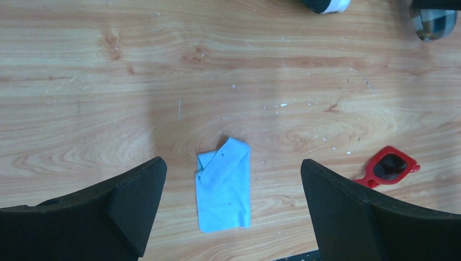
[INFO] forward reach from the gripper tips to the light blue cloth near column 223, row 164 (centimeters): 7.0
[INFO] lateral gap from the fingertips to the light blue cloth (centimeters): left: 1.4
